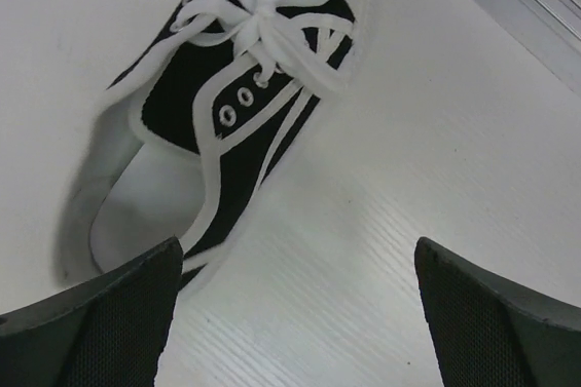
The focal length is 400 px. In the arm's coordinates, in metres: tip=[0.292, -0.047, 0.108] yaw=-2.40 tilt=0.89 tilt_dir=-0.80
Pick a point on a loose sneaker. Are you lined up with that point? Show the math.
Loose sneaker: at (231, 100)
Spot straight below the gripper: (304, 229)
Offset right in the image ≈ -0.028 m
Offset up in the image ≈ 0.061 m
Image right, in the arm's axes = (cos(yaw), sin(yaw)) = (cos(-2.40), sin(-2.40)) = (-0.737, -0.675)
Image up, in the arm's axes = (-sin(yaw), cos(yaw)) = (0.675, -0.737)
Move = offset right × image right + offset up × image up = -0.028 × (-0.737, -0.675) + 0.061 × (0.675, -0.737) = (0.062, -0.026) m
New position = tip + move = (0.292, -0.047) + (0.062, -0.026) = (0.354, -0.073) m
Distance to move = √(0.062² + (-0.026)²) = 0.067 m
Lined up (within 0.02 m)? 0.067 ≥ 0.02, so no
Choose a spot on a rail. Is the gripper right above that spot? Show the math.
Rail: at (550, 17)
Spot straight below the gripper: (304, 229)
Offset right in the image ≈ 0.158 m
Offset up in the image ≈ 0.133 m
Image right, in the arm's axes = (cos(yaw), sin(yaw)) = (cos(-2.40), sin(-2.40)) = (-0.737, -0.675)
Image up, in the arm's axes = (-sin(yaw), cos(yaw)) = (0.675, -0.737)
Move = offset right × image right + offset up × image up = 0.158 × (-0.737, -0.675) + 0.133 × (0.675, -0.737) = (-0.027, -0.205) m
New position = tip + move = (0.292, -0.047) + (-0.027, -0.205) = (0.265, -0.252) m
Distance to move = √((-0.027)² + (-0.205)²) = 0.207 m
Lined up (within 0.02 m)? 0.207 ≥ 0.02, so no
